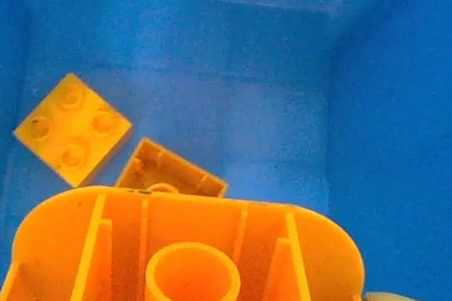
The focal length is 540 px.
**Question:** A tray lid slides in from the camera's right side. Which is hidden last: the yellow-orange lego at pixel (72, 130) or the yellow lego at pixel (154, 169)?
**Answer:** the yellow-orange lego

**Question:** In photo terms, if a rope tied to the yellow-orange lego at pixel (72, 130) is pulled rightwards, does the yellow-orange lego at pixel (72, 130) move toward the centre or away from the centre?
**Answer:** toward the centre

